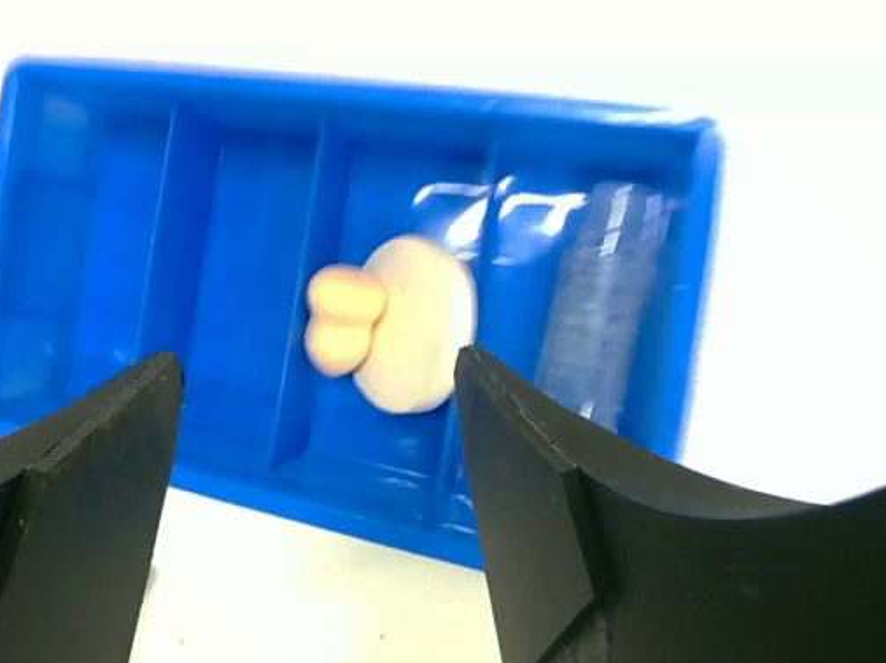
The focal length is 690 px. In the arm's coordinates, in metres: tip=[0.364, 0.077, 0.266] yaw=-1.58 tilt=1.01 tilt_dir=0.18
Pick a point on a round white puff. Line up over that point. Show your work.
Round white puff: at (429, 321)
Going straight down, the gripper lands at: (443, 354)
Offset right in the picture ≈ -0.007 m
Offset up in the picture ≈ 0.015 m
Picture right, in the arm's axes = (cos(yaw), sin(yaw)) = (cos(-1.58), sin(-1.58)) = (-0.009, -1.000)
Picture up, in the arm's axes = (-sin(yaw), cos(yaw)) = (1.000, -0.009)
Move = offset right × picture right + offset up × picture up = -0.007 × (-0.009, -1.000) + 0.015 × (1.000, -0.009) = (0.015, 0.007) m
New position = tip + move = (0.364, 0.077) + (0.015, 0.007) = (0.379, 0.084) m
Distance to move = √(0.015² + 0.007²) = 0.017 m
Already lined up (within 0.02 m)? 0.017 < 0.02, so yes
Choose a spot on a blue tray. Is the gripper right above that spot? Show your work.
Blue tray: at (168, 205)
Going straight down, the gripper lands at: (443, 354)
Offset right in the picture ≈ -0.146 m
Offset up in the picture ≈ 0.080 m
Picture right, in the arm's axes = (cos(yaw), sin(yaw)) = (cos(-1.58), sin(-1.58)) = (-0.009, -1.000)
Picture up, in the arm's axes = (-sin(yaw), cos(yaw)) = (1.000, -0.009)
Move = offset right × picture right + offset up × picture up = -0.146 × (-0.009, -1.000) + 0.080 × (1.000, -0.009) = (0.081, 0.145) m
New position = tip + move = (0.364, 0.077) + (0.081, 0.145) = (0.445, 0.222) m
Distance to move = √(0.081² + 0.145²) = 0.166 m
Lined up (within 0.02 m)? 0.166 ≥ 0.02, so no
